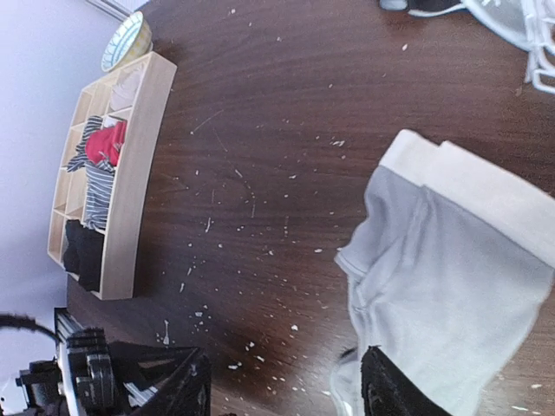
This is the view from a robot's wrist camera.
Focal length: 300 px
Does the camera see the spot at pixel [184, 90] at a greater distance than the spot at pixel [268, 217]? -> Yep
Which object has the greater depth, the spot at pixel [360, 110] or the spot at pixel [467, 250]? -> Of the spot at pixel [360, 110] and the spot at pixel [467, 250], the one sitting further away is the spot at pixel [360, 110].
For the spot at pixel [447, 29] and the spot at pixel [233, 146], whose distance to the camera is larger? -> Comparing the spot at pixel [447, 29] with the spot at pixel [233, 146], the object at greater depth is the spot at pixel [233, 146].
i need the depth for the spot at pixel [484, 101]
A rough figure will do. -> The spot at pixel [484, 101] has a depth from the camera of 0.19 metres.
